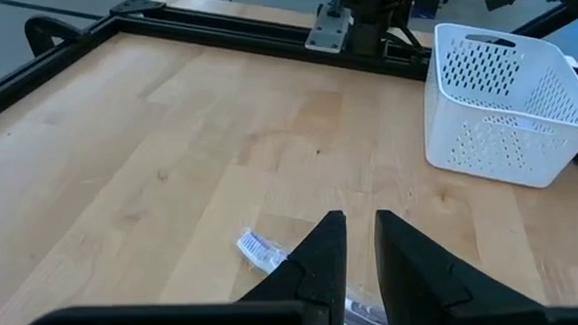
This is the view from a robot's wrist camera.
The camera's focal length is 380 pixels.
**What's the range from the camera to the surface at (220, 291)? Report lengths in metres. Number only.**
0.276

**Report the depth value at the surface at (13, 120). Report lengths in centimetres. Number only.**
41.0

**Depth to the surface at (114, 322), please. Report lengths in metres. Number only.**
0.038

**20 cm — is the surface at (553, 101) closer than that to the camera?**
no

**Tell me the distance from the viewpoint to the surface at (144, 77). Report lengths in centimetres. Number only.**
48.6

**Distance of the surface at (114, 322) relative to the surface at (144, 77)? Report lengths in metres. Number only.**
0.492

